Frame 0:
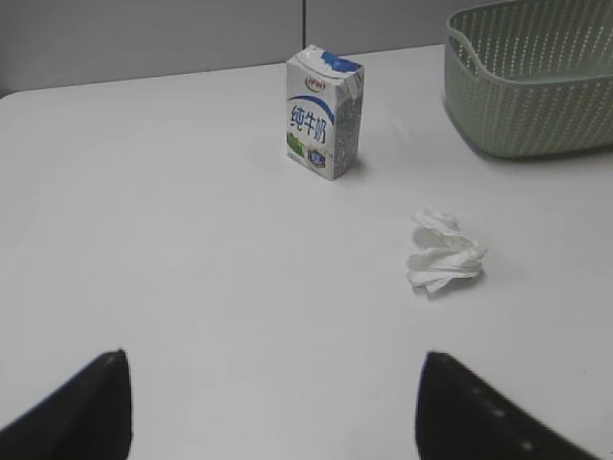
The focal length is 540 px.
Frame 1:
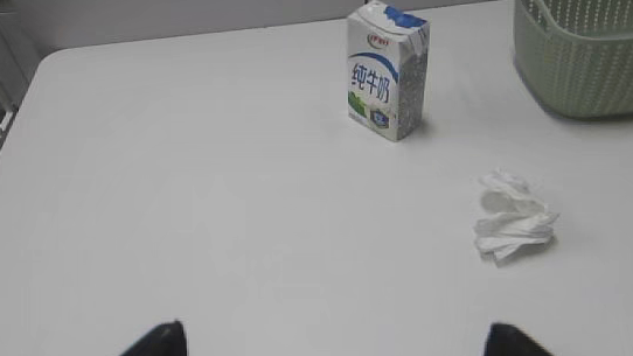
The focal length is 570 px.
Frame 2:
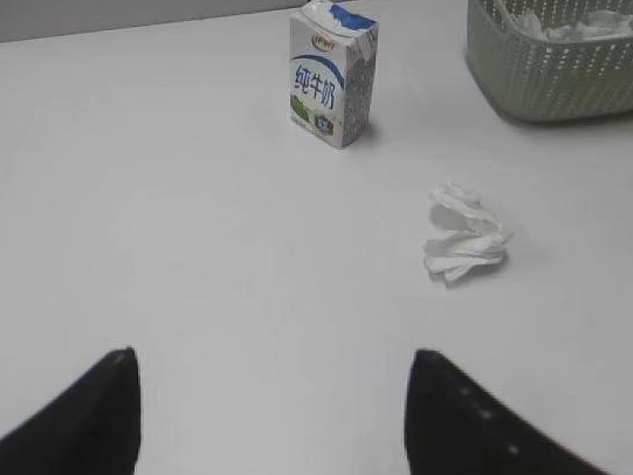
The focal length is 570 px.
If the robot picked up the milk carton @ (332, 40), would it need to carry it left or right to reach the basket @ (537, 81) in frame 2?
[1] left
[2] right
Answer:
[2] right
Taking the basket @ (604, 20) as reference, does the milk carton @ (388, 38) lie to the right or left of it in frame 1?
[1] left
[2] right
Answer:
[1] left
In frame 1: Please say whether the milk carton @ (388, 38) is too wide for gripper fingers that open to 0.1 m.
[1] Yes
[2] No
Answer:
[2] No
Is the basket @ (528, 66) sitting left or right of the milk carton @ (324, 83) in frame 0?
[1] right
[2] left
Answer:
[1] right
